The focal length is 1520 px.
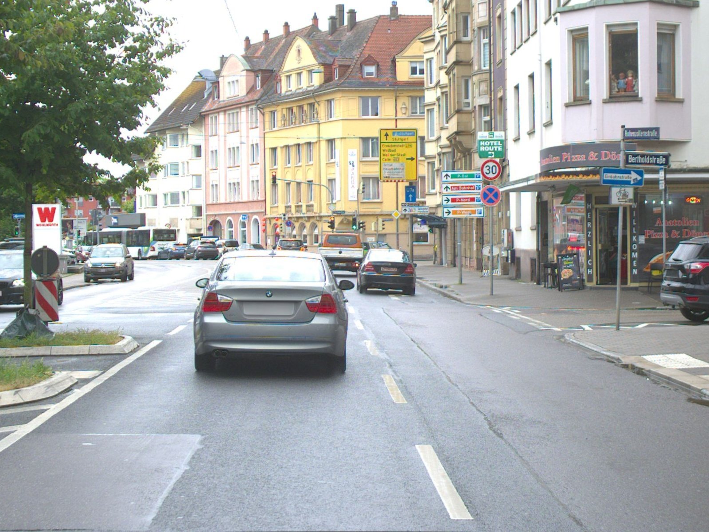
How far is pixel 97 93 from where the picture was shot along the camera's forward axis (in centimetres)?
2031

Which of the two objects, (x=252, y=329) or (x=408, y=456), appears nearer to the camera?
(x=408, y=456)

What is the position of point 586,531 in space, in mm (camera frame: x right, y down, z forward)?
(1252, 1424, 8209)

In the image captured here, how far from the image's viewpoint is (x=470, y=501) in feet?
29.6

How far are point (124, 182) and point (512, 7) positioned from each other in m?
41.3

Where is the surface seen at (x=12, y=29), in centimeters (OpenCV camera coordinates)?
(-315, -215, 1393)

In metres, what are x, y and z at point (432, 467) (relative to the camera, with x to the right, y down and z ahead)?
(0.53, 1.35, 10.22)

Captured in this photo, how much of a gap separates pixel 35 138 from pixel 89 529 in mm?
12262

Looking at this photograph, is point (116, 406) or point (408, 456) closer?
point (408, 456)

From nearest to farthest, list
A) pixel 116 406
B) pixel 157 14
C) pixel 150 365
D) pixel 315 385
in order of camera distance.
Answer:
pixel 116 406 < pixel 315 385 < pixel 150 365 < pixel 157 14

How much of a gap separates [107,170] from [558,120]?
2897 cm

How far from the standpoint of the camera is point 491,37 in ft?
211

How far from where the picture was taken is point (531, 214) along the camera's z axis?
56.2m

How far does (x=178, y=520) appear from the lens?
8.41 metres

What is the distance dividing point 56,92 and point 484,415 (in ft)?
29.3

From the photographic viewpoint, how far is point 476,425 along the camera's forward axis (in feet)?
41.7

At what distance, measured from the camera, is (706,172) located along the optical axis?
38.7 meters

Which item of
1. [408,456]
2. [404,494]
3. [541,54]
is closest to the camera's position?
[404,494]

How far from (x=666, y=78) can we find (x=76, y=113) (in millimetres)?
22840

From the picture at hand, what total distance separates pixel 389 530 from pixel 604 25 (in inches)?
1315

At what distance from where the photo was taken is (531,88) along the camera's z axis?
5613 centimetres

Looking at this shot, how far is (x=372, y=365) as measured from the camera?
18599mm

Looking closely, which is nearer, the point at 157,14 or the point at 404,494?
the point at 404,494
